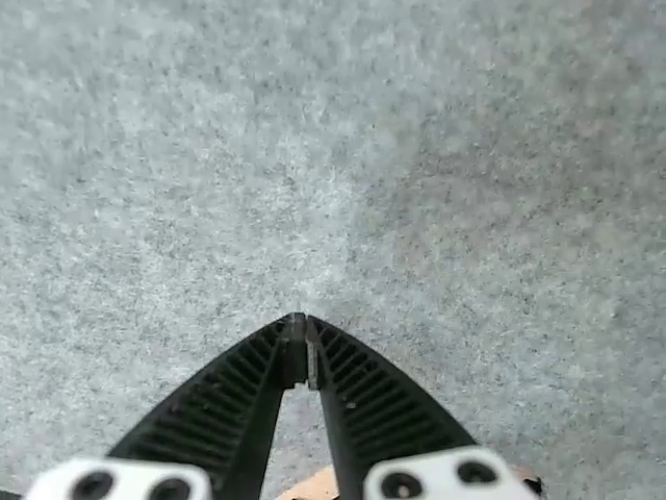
closer one? point (340, 318) / point (231, 86) point (231, 86)
Report the point-to-point distance between point (21, 188) and point (362, 300). 0.124 metres
What is the depth value of point (362, 300)? 0.178 metres
Estimate how far point (396, 421) lies from point (624, 34) in the physical scene. 0.131 metres
How much distance separates the camera from point (21, 188)? 0.160 metres
